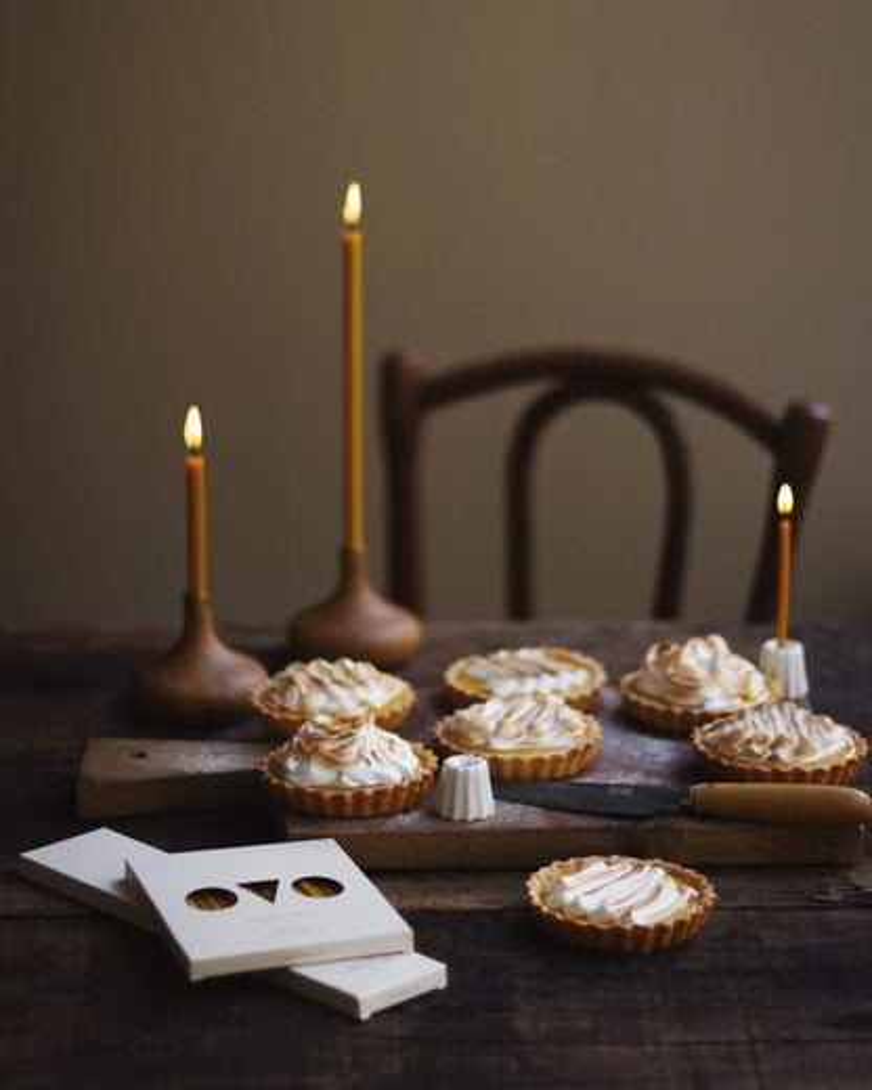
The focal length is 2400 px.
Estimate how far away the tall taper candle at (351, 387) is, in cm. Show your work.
Edge pixels: (351, 181), (353, 548)
True size ~ 24.8 cm
Apparent size = sqrt((353 - 351)**2 + (548 - 181)**2) = 367 px
Depth = focal length * true size / apparent size = 2400 * 24.8 / 367 = 162.2 cm
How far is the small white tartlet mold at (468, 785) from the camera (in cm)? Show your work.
Edge pixels: (465, 755), (465, 823)
True size ~ 3.8 cm
Apparent size = 823 - 755 = 68 px
Depth = focal length * true size / apparent size = 2400 * 3.8 / 68 = 134.1 cm
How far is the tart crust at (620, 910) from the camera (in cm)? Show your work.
Edge pixels: (525, 888), (714, 906)
True size ~ 9.7 cm
Apparent size = sqrt((714 - 525)**2 + (906 - 888)**2) = 190 px
Depth = focal length * true size / apparent size = 2400 * 9.7 / 190 = 122.5 cm
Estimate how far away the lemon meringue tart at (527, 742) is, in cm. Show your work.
Edge pixels: (433, 737), (601, 737)
True size ~ 9.9 cm
Apparent size = 601 - 433 = 168 px
Depth = focal length * true size / apparent size = 2400 * 9.9 / 168 = 141.4 cm
